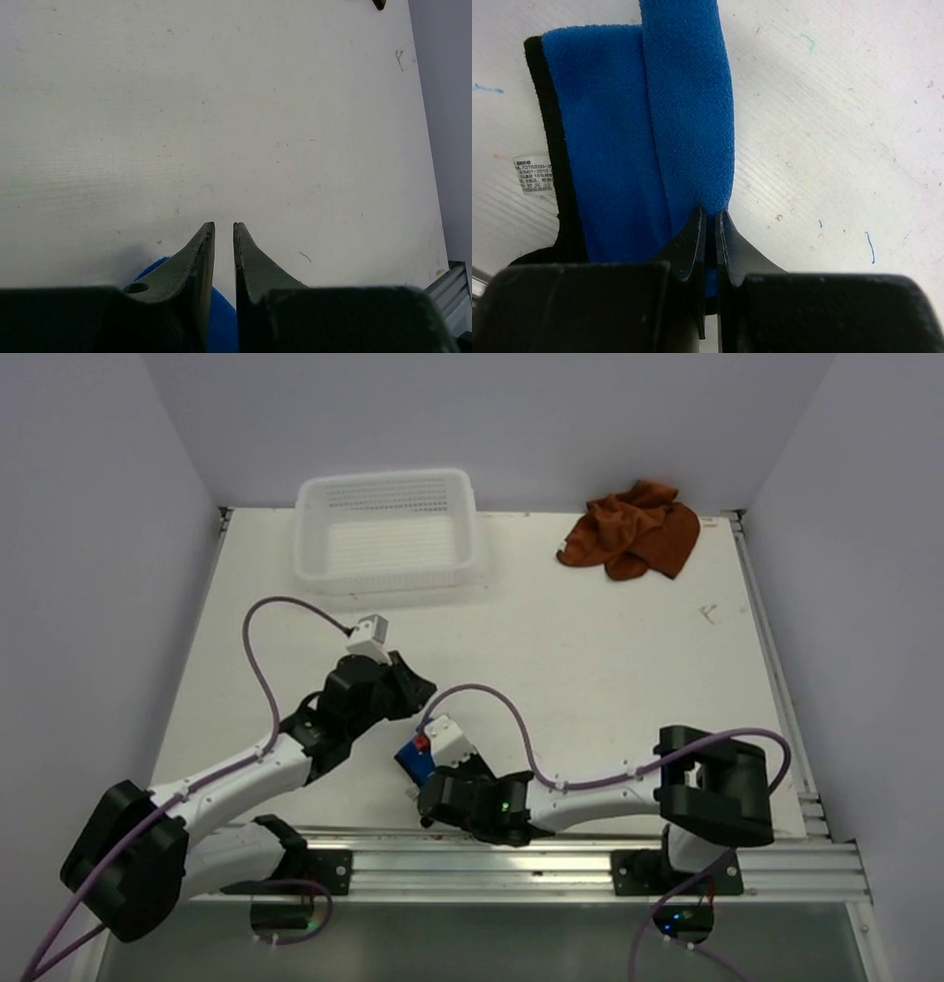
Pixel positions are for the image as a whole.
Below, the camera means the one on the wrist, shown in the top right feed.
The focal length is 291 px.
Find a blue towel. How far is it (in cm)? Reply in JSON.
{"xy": [611, 132], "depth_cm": 16.2}
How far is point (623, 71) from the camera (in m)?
0.16
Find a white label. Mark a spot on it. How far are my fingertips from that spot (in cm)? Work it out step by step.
Where the fingertips would meet: at (710, 216), depth ≈ 14.9 cm
White label: at (534, 173), depth ≈ 15.9 cm
Ahead = object depth - fingertip depth = 15.9 - 14.9 = 1.0 cm
Right of the fingertips ≈ -9.8 cm
Down from the fingertips ≈ -2.2 cm
Straight-line distance = √(ahead² + right² + down²) = √(1.0² + (-9.8)² + (-2.2)²) = 10.1 cm
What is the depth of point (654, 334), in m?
0.03
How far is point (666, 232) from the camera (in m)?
0.17
